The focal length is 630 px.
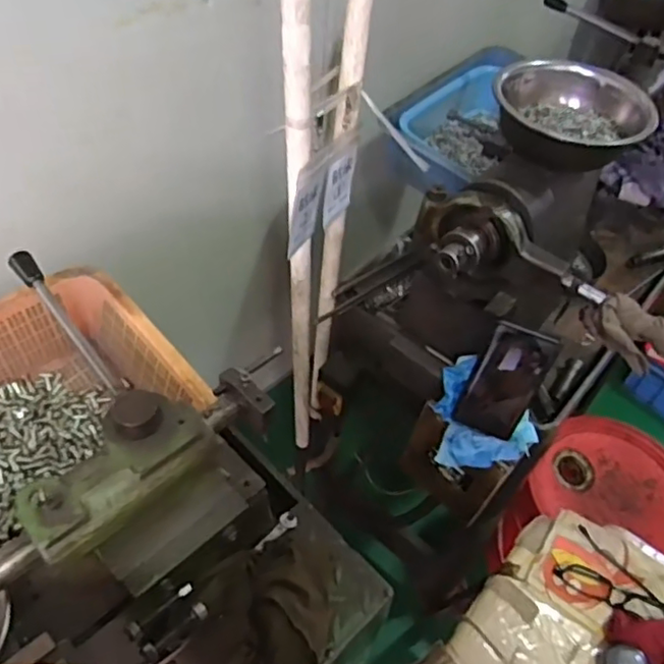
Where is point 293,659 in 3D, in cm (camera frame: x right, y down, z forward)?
(-3.6, 30.5, 59.2)

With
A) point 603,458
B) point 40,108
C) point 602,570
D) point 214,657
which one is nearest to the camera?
point 214,657

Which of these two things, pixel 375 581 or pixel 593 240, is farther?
pixel 593 240

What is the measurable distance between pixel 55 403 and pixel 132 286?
0.33m

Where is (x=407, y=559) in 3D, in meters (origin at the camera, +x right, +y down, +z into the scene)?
(0.159, 0.476, 1.327)

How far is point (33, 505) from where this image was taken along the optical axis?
46.5cm

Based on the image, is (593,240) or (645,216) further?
(593,240)

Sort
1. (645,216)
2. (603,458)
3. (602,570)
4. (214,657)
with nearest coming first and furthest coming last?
1. (214,657)
2. (602,570)
3. (645,216)
4. (603,458)

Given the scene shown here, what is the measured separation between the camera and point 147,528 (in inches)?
21.56

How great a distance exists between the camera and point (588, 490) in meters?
1.16

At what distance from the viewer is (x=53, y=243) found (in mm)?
883

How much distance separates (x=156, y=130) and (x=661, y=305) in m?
1.48

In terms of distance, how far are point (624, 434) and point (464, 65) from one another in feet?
2.57

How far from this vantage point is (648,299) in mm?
1100

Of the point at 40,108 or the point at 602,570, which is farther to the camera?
the point at 40,108

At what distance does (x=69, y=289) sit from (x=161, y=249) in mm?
305

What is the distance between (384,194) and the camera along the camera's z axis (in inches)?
59.23

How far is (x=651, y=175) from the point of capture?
0.85 meters

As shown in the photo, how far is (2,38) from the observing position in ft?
2.38

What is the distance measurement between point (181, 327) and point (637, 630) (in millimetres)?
850

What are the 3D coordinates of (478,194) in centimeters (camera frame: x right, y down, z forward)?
(16.0, -15.1, 69.7)

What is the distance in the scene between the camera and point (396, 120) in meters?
1.08

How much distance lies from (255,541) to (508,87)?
622mm
